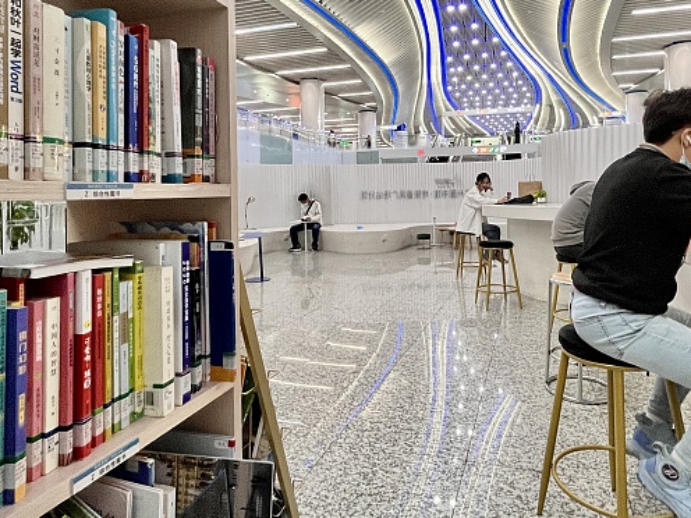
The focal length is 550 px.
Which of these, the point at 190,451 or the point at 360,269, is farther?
the point at 360,269

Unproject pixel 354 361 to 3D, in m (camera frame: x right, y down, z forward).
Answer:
(0.08, 0.73, 4.11)

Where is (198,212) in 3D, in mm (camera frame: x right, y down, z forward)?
(-355, -118, 1380)

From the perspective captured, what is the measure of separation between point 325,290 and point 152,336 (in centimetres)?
605

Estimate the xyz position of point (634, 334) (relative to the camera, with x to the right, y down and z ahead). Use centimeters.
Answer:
(87, 23, 162)

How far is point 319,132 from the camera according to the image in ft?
47.6

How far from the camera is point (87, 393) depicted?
1008 millimetres

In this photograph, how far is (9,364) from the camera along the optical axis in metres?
0.87

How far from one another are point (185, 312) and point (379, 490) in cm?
145

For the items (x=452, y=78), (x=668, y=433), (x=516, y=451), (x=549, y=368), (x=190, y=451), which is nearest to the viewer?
(x=190, y=451)

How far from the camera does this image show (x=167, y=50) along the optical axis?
3.75 ft

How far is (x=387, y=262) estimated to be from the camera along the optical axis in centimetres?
1009

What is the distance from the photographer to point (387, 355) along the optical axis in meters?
4.21

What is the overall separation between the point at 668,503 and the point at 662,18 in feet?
37.0

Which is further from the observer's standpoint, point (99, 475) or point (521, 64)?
point (521, 64)

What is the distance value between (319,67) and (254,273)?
9.25 m

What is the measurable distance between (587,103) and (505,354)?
17831 millimetres

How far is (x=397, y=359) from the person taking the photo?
4.10 metres

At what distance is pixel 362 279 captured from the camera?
8.07 m

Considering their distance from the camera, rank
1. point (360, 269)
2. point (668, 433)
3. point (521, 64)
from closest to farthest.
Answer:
point (668, 433) < point (360, 269) < point (521, 64)

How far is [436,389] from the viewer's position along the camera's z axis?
135 inches

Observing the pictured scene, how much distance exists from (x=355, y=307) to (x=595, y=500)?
4017 millimetres

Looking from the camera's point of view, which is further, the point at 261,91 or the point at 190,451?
the point at 261,91
